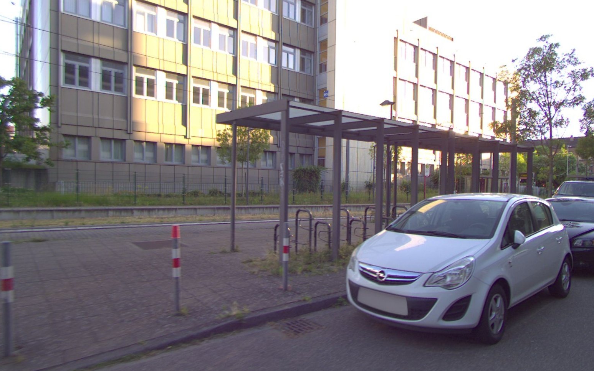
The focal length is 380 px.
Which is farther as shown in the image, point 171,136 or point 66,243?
point 171,136

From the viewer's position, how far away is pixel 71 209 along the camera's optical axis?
51.1 ft

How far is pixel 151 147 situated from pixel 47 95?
26.9ft

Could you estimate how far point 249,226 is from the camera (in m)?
10.9

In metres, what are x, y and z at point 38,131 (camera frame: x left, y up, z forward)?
(15.49, 3.11, 22.97)

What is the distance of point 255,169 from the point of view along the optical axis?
111 ft

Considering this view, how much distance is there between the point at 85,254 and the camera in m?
6.50

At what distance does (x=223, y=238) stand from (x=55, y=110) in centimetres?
2184

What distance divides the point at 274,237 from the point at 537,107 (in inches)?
500

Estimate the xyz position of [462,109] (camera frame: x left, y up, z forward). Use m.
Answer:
(-24.20, 10.70, 55.83)

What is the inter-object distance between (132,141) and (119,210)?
12338 mm

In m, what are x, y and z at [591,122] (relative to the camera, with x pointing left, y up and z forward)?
(-18.03, 3.74, 23.34)

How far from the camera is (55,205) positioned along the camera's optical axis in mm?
17144

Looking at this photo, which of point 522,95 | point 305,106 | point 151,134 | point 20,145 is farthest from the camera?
point 151,134

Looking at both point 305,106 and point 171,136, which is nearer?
point 305,106

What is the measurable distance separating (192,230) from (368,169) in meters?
31.2

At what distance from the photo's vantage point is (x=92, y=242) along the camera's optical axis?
752cm

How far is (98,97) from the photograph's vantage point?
86.2 feet

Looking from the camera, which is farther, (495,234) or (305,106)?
(305,106)

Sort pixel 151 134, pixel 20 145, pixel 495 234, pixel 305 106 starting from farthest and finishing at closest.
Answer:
pixel 151 134 → pixel 20 145 → pixel 305 106 → pixel 495 234

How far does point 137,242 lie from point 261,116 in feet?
11.7

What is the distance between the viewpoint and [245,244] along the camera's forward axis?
8.09m

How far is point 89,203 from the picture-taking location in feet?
61.6
